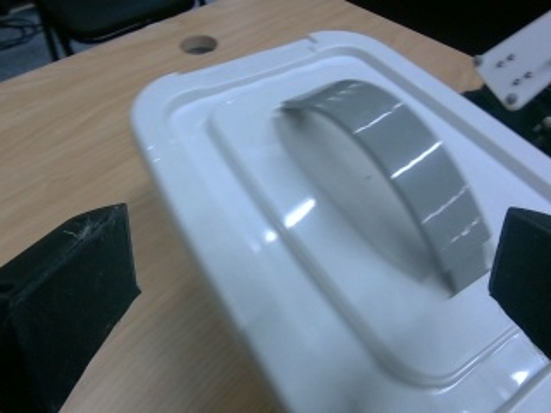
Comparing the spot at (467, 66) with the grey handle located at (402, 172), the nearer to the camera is the grey handle located at (402, 172).
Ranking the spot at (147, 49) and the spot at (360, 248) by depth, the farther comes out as the spot at (147, 49).
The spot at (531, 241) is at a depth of 7 cm.
